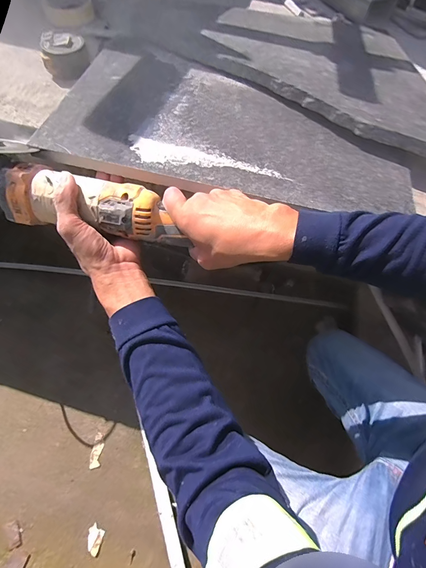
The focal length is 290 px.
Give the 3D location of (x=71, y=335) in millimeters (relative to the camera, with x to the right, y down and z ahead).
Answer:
(-499, 181, 1026)

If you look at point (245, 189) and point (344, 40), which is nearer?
point (245, 189)

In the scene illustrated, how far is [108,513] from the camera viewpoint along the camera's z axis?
0.836 meters

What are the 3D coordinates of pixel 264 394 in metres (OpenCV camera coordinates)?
(0.187, 0.402, 1.060)

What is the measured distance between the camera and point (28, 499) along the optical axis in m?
0.841

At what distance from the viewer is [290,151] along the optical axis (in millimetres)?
403

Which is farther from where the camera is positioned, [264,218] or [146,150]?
[146,150]

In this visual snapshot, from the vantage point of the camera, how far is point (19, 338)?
103.6cm

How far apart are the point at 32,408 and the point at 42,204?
0.868 m

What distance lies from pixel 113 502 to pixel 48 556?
194 millimetres

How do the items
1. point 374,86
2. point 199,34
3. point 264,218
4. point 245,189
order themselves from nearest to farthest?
point 264,218
point 245,189
point 374,86
point 199,34

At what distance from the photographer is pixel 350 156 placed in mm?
404

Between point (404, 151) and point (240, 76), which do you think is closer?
point (404, 151)

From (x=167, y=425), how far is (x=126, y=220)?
230 millimetres

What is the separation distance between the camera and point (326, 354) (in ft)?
1.992

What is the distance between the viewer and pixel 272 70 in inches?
17.68

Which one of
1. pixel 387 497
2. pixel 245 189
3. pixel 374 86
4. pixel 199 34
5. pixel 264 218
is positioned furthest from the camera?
pixel 199 34

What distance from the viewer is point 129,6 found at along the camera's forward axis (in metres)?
0.589

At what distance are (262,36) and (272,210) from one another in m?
0.442

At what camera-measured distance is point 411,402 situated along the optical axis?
1.675 feet

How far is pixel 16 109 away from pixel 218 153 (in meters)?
0.330

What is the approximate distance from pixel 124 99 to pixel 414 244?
43.0 centimetres

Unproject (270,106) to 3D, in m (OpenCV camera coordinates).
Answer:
(0.090, -0.277, 0.454)
